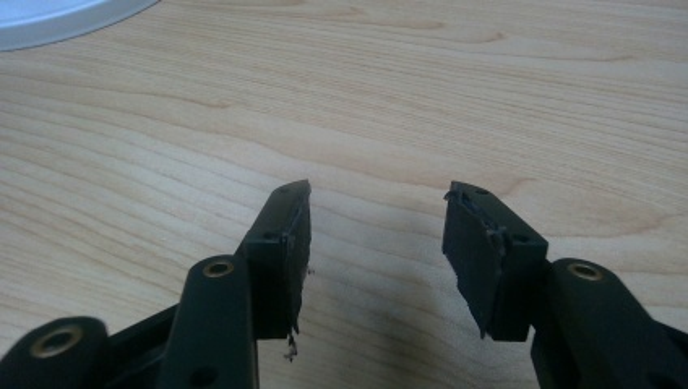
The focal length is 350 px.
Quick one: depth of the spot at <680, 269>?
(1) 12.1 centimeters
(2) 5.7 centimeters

(1) 12.1 centimeters

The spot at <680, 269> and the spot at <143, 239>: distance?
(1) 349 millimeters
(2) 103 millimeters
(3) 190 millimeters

(3) 190 millimeters

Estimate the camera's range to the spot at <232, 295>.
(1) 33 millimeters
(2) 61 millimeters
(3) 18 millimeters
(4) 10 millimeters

(2) 61 millimeters

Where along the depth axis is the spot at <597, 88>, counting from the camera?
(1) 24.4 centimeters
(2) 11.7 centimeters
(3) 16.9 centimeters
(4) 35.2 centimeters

(3) 16.9 centimeters

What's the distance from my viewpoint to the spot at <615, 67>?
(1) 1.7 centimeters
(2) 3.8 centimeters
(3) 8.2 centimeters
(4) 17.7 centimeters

(4) 17.7 centimeters

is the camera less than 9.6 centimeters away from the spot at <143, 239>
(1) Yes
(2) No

(2) No

